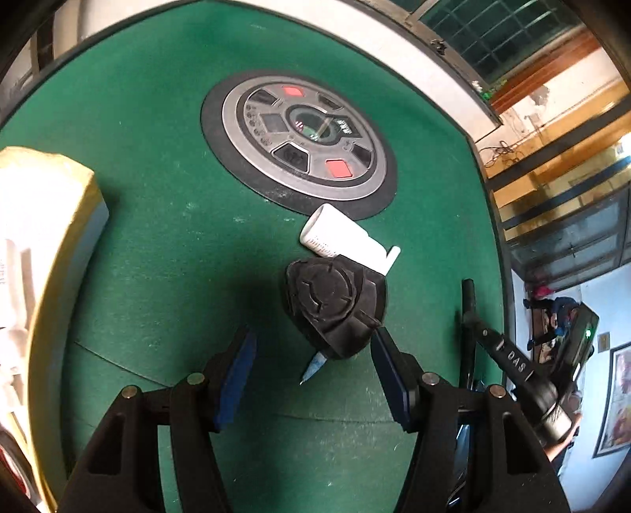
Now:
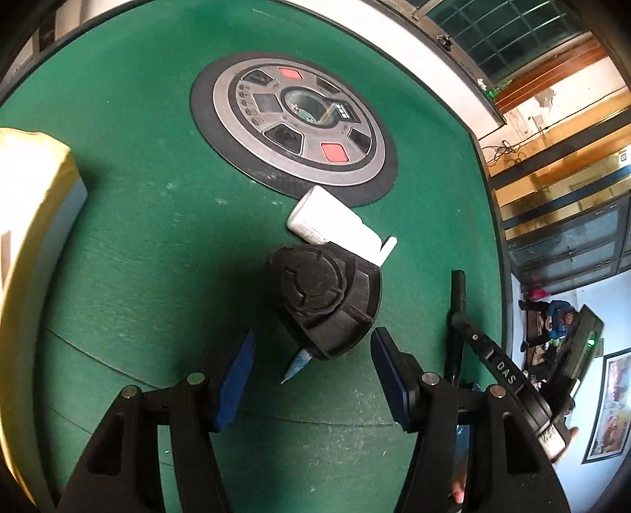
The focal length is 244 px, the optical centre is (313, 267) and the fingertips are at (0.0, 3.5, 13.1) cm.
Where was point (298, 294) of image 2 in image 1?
[313, 303]
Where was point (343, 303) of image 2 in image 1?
[353, 309]
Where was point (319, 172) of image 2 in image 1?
[326, 188]
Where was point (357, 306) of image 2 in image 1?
[366, 311]
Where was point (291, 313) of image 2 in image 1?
[308, 320]
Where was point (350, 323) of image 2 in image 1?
[361, 327]
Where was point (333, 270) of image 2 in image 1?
[344, 280]
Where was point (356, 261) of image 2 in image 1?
[364, 271]
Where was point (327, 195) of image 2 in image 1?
[335, 211]
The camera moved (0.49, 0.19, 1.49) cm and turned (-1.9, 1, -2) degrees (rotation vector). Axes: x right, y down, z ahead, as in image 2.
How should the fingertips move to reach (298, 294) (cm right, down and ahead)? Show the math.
Match in image 1: (313, 303)
Lens distortion: small
Without the rotation = (313, 303) rotated by (1.9, -1, 2) degrees = (308, 295)
Parallax in x = 308 - 298 = 10 px
Pixels from centre = 308 - 313 = -5 px
Depth = (focal length × move right - pixels from centre × move ahead) / parallax = (244 × 0.49 - (-5) × 1.49) / 10 = (119.56 - (-7.45)) / 10 = 127.01 / 10 = 12.7 cm
Right of the camera = (x - centre x) × depth / focal length = (298 - 313) × 12.7 / 244 = -0.8 cm
Down from the camera = (y - centre y) × depth / focal length = (294 - 267) × 12.7 / 244 = 1.4 cm
Offset = (right, down, depth) - fingertips = (-0.8, 1.4, 12.7) - (0.0, 3.5, 13.1) = (-0.8, -2.1, -0.4) cm
If I closed now, would that point be between the fingertips? no
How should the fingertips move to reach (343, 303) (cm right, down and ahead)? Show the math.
Match in image 1: (353, 309)
Lens distortion: small
Without the rotation = (353, 309) rotated by (1.9, -1, 2) degrees = (347, 302)
Parallax in x = 347 - 343 = 4 px, too small to triangulate
Depth by eye ≈ 12.6 cm
Right of the camera = (x - centre x) × depth / focal length = (343 - 313) × 12.6 / 244 = 1.5 cm
Down from the camera = (y - centre y) × depth / focal length = (303 - 267) × 12.6 / 244 = 1.9 cm
Offset = (right, down, depth) - fingertips = (1.5, 1.9, 12.6) - (0.0, 3.5, 13.1) = (1.5, -1.6, -0.5) cm
If I closed now, would that point be between the fingertips? maybe
